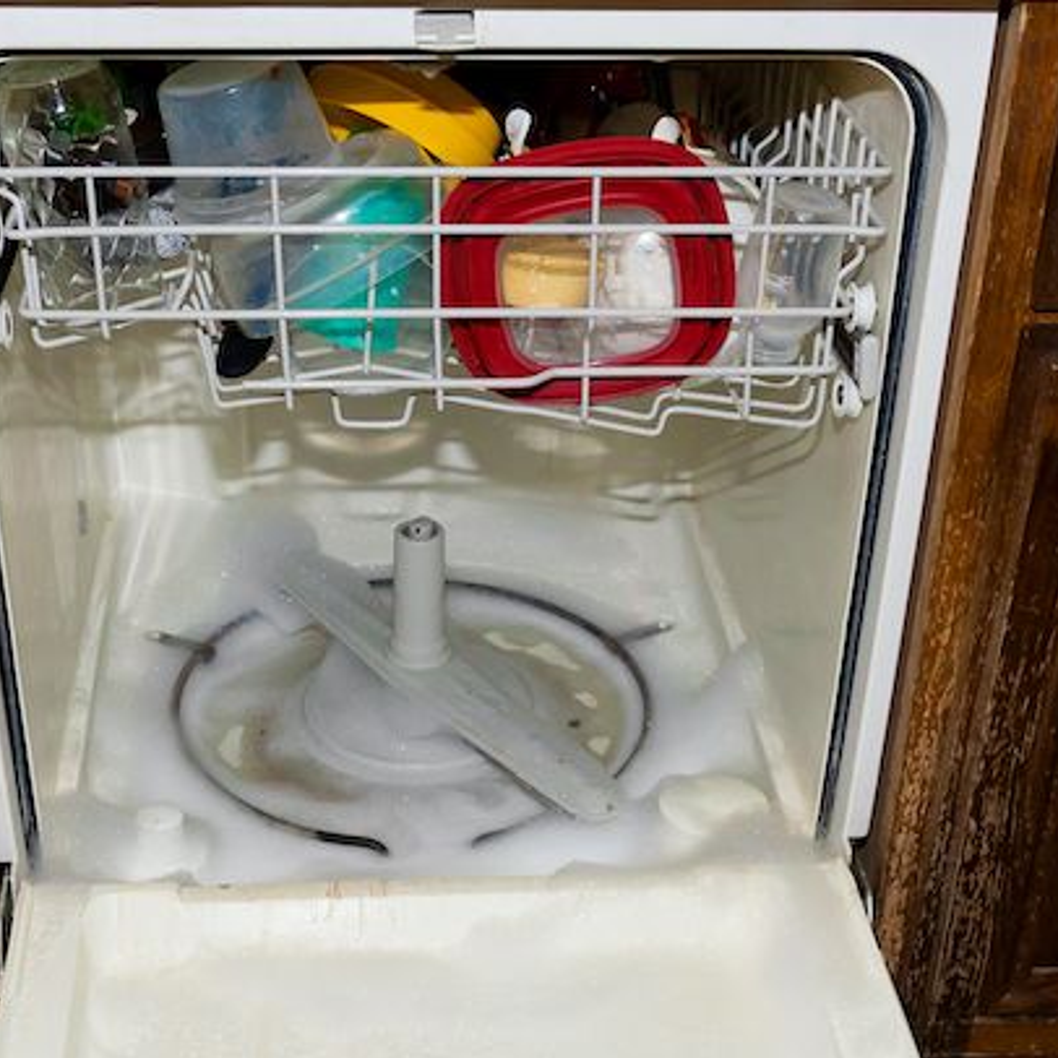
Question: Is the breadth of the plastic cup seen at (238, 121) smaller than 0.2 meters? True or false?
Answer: True

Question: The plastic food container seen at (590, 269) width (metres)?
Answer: I'd put it at 0.17 meters.

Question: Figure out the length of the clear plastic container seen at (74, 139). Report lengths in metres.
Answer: About 0.15 meters, I think.

